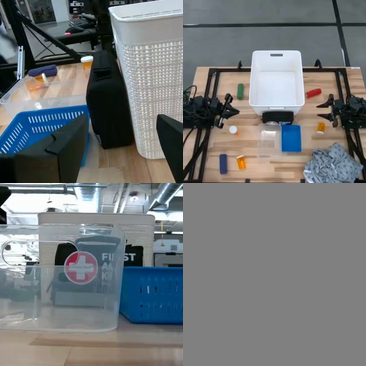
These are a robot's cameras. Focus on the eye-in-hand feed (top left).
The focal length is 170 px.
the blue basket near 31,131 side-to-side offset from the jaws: left: 17 cm
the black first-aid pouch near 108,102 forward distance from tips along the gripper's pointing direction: 13 cm
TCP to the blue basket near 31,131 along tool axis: 20 cm
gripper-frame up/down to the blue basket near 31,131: down: 15 cm
